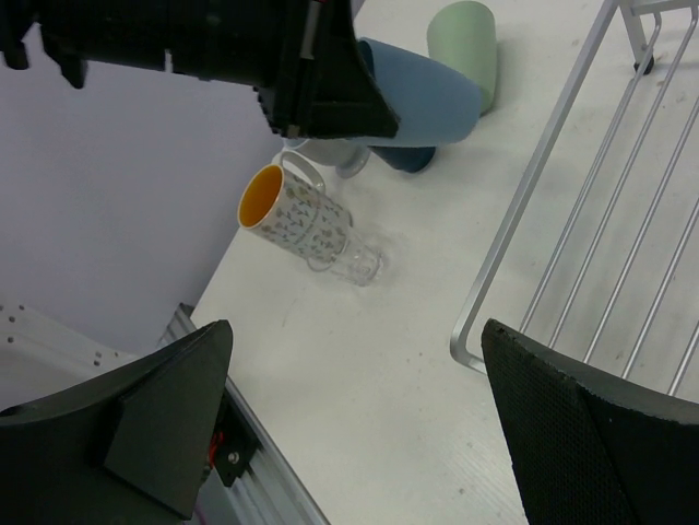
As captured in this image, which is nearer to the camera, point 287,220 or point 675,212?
point 675,212

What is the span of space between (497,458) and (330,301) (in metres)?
0.27

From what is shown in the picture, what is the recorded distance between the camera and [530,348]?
11.0 cm

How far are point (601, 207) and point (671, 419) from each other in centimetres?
33.9

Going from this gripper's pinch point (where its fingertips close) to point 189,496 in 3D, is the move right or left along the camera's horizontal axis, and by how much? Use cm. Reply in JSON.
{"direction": "left", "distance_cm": 4.3}

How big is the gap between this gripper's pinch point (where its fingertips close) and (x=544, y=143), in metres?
0.22

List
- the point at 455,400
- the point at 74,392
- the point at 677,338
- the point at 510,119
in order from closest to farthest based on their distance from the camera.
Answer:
1. the point at 74,392
2. the point at 677,338
3. the point at 455,400
4. the point at 510,119

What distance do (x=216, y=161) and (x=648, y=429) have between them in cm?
79.1

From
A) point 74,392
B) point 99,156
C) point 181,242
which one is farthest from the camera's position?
point 181,242

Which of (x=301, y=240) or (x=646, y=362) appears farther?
(x=301, y=240)

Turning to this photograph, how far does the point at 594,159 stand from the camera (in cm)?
37.1

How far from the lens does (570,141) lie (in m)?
0.39

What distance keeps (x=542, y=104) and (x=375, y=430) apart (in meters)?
0.37

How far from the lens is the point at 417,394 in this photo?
40.4 centimetres

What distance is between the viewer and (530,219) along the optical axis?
0.39 meters

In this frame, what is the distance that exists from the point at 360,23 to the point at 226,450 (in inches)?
28.34

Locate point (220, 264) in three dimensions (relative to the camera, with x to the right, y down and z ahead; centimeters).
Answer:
(-25.2, -0.9, 78.2)

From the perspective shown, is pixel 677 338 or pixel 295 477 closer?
pixel 677 338

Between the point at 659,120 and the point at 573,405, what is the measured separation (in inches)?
14.30

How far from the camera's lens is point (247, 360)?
2.010 ft

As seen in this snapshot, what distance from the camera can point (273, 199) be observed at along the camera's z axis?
0.54 m

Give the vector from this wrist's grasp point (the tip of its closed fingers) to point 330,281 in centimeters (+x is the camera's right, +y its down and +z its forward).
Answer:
(-3.4, -0.2, 40.3)

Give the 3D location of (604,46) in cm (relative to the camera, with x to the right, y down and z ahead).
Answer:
(23.6, -21.3, 40.6)

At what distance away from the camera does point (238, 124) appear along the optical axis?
764mm

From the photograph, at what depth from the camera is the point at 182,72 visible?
0.786 ft

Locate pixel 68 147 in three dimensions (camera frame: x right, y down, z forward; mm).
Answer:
(-431, -181, 631)

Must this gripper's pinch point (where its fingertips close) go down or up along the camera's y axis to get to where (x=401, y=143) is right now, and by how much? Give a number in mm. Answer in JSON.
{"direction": "up", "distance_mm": 117}
